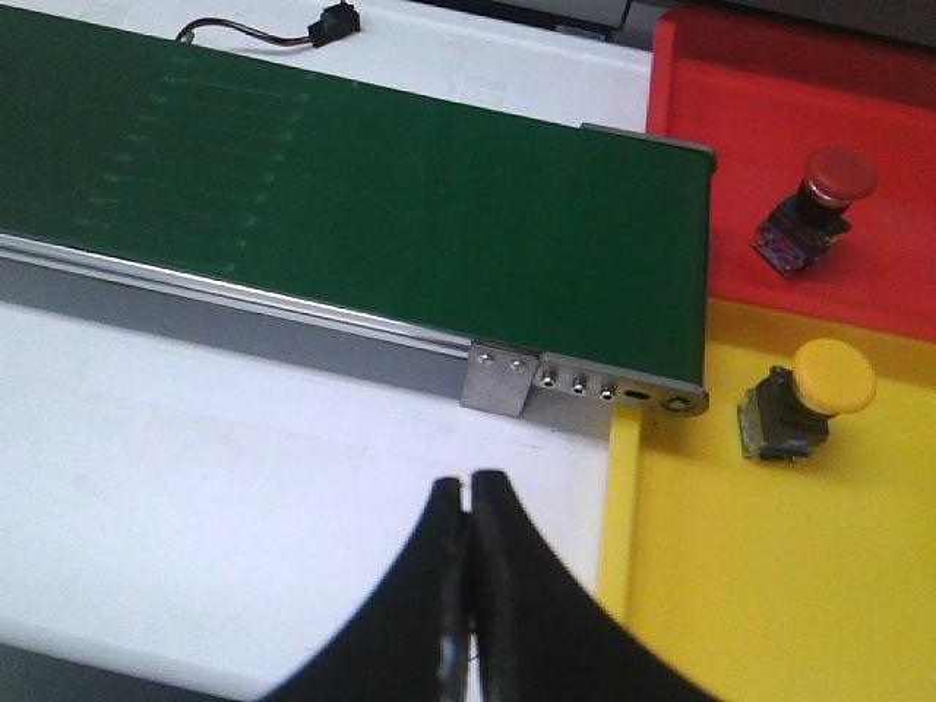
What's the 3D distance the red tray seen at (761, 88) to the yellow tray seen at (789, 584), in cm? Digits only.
36.2
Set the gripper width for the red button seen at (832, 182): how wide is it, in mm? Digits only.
37
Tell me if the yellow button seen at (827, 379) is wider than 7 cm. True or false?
False.
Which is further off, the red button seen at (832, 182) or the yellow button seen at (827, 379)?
red button
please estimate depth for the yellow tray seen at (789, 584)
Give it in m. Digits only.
0.358
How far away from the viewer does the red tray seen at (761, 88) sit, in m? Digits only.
0.541
